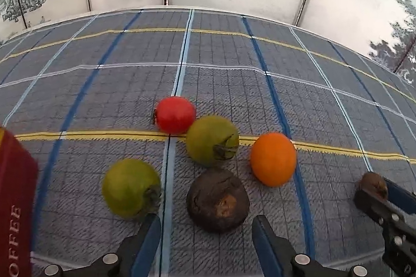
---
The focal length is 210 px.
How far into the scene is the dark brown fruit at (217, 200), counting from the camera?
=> 4.6 inches
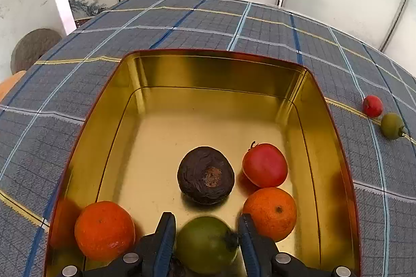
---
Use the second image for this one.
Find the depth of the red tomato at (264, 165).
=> 5.4 inches
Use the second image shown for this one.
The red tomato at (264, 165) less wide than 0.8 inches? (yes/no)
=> no
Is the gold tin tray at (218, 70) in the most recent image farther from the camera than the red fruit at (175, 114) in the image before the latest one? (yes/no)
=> yes
